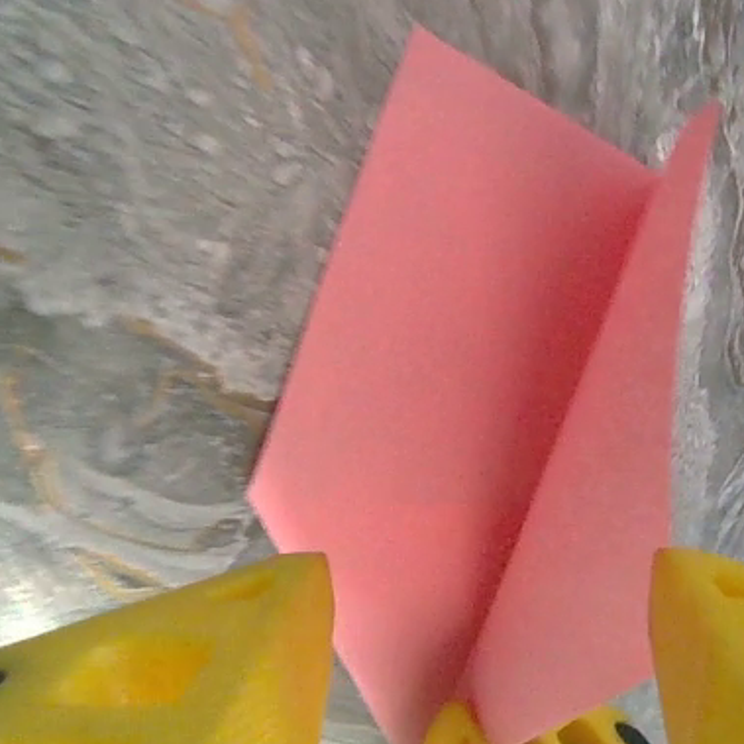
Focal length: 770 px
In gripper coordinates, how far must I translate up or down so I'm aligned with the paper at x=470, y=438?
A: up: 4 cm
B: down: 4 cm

B: down: 4 cm

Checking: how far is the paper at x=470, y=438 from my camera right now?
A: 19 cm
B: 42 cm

A: 19 cm

